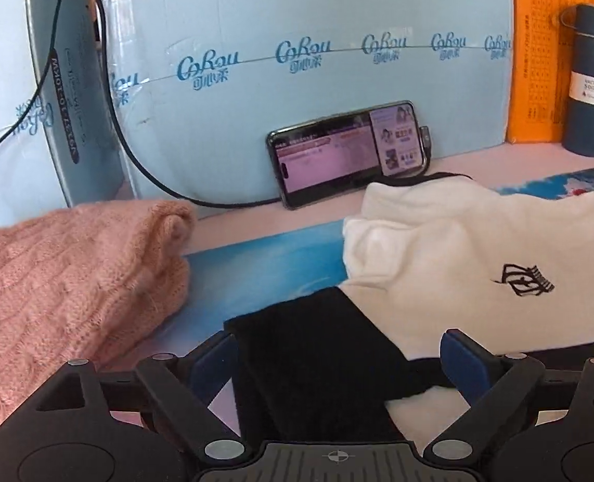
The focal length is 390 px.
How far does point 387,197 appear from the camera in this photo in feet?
1.143

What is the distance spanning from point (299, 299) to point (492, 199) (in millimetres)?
192

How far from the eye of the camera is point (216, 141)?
0.334 m

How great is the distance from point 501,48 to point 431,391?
0.437 metres

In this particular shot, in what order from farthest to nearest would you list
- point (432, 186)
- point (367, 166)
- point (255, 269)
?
point (367, 166), point (432, 186), point (255, 269)

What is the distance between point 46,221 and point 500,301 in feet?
1.028

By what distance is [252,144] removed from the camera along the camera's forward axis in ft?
1.143

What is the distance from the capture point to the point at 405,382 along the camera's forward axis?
0.173 metres

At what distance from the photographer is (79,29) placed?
0.337m

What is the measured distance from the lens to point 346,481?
0.052 meters

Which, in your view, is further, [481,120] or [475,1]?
[481,120]

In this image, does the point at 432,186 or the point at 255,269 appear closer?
the point at 255,269

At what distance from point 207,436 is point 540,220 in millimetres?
311

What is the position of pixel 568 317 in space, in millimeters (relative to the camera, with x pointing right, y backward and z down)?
(163, -189, 47)

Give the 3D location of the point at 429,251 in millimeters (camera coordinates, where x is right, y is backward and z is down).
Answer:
(86, -243, 7)

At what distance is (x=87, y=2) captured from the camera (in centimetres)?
34.7

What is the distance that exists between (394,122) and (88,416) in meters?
0.378

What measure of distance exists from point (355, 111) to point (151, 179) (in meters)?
0.203

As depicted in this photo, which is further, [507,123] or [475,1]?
[507,123]

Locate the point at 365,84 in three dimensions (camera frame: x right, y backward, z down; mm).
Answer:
(66, -360, -156)

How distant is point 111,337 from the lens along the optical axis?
0.202 metres

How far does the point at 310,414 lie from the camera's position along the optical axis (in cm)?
16.3

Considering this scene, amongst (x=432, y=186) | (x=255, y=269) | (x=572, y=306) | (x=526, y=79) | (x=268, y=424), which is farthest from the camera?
(x=526, y=79)
